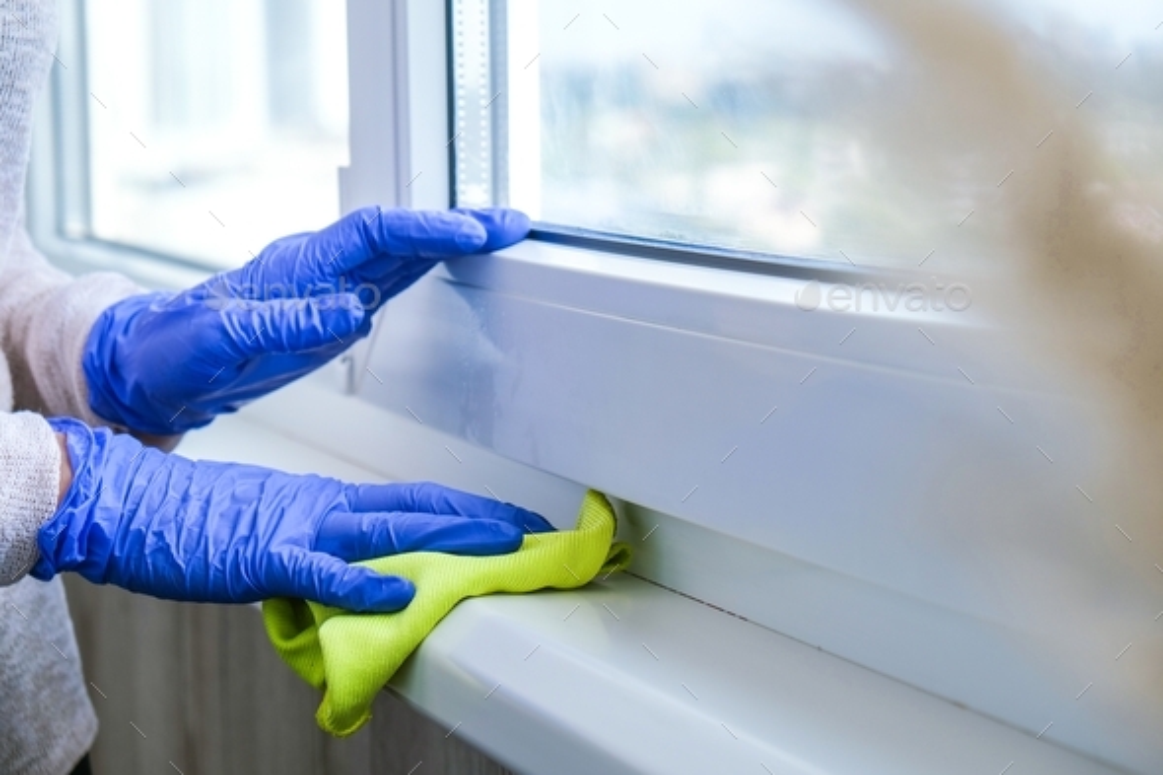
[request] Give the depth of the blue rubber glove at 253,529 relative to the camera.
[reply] ~29.9 inches.
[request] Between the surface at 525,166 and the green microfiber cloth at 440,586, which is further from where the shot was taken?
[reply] The surface at 525,166.
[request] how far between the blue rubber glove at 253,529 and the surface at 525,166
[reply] ~8.6 inches.
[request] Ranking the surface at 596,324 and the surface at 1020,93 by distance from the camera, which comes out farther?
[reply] The surface at 596,324.
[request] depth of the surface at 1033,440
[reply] ~23.6 inches.
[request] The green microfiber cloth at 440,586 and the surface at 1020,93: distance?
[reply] ~12.4 inches.
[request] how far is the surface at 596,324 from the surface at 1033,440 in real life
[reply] ~8.6 inches.
